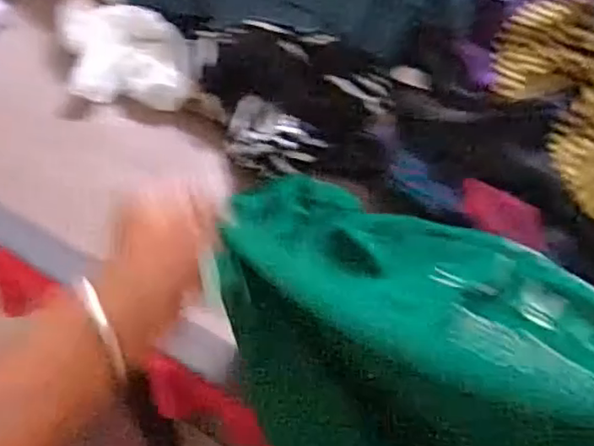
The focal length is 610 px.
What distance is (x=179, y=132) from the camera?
70.5cm

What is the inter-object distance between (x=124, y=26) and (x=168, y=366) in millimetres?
406

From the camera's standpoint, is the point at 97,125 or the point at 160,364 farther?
the point at 97,125

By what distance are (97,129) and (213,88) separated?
0.144 m

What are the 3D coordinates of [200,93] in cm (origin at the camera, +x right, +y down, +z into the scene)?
(-11.5, -15.2, 69.6)

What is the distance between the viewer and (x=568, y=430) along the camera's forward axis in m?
0.568

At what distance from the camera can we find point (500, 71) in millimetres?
704

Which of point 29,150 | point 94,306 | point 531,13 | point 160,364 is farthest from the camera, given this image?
point 531,13

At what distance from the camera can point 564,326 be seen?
0.594m

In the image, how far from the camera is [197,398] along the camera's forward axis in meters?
0.561

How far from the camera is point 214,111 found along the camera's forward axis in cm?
69.9

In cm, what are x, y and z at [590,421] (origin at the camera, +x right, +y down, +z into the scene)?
(24.1, 16.5, 55.7)

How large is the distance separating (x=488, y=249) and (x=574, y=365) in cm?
12.0

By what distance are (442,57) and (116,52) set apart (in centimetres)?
36.9

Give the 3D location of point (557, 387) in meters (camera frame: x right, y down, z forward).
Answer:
(0.217, 0.139, 0.561)

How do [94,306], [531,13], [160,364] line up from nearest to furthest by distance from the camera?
[94,306] < [160,364] < [531,13]

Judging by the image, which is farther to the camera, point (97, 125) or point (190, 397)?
point (97, 125)

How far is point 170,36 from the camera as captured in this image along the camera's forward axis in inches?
27.44

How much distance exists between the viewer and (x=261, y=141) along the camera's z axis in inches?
26.29

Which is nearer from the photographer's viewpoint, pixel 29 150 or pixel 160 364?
pixel 160 364

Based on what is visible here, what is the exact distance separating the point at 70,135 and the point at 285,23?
0.283 metres

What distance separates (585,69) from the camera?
697mm

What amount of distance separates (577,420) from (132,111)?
53.4 centimetres
